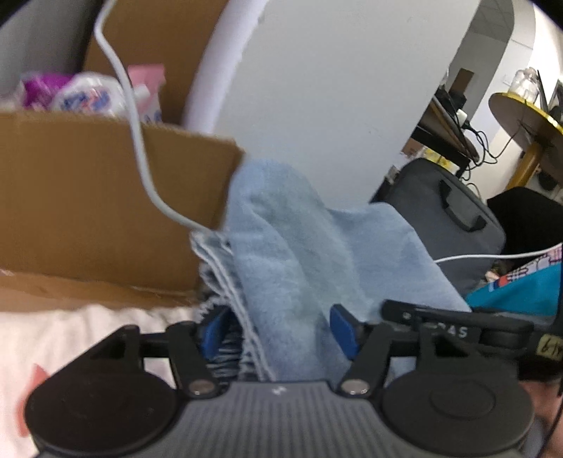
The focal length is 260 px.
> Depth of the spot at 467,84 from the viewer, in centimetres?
205.0
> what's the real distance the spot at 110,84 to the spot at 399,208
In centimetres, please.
68.4
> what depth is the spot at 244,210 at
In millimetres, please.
131
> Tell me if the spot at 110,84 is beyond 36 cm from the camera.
No
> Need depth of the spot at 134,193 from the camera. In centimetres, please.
21.3
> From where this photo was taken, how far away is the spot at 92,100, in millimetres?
190
